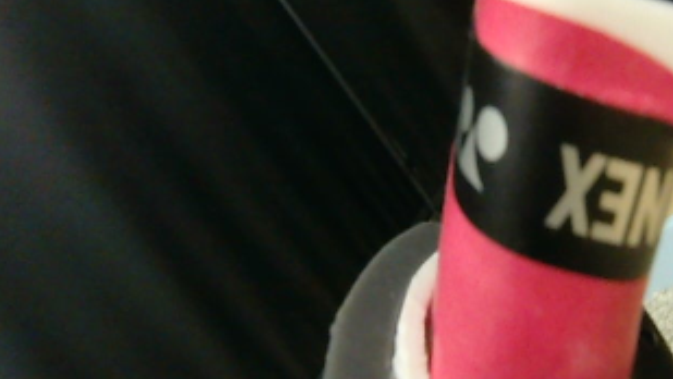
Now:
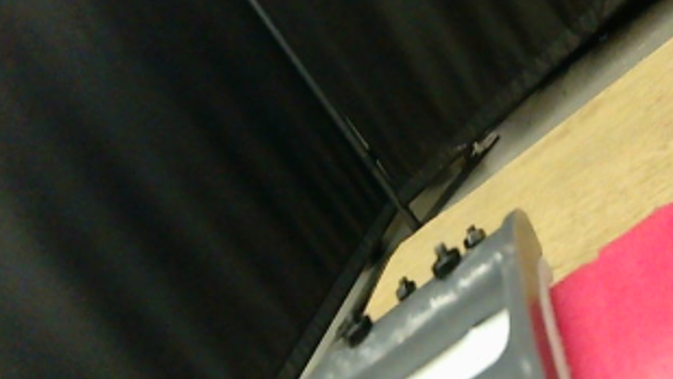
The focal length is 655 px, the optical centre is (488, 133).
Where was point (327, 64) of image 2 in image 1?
[363, 86]
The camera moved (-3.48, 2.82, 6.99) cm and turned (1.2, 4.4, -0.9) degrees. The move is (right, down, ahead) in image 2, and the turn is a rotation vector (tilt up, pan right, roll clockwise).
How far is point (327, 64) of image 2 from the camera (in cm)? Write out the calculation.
Match in image 1: (363, 86)
Lens distortion: small
Corrected for the turn = (363, 86) rotated by (-1.2, -4.4, 0.9) degrees = (311, 97)
Disparity in y = 97 - 64 = 33 px
Pixels from centre = 97 - 133 = -36 px
Depth = (focal length * move down - pixels from centre * move ahead) / disparity = (655 * 2.82 - (-36) * 6.99) / 33 = (1847.1 - (-251.64)) / 33 = 2098.74 / 33 = 63.6 cm
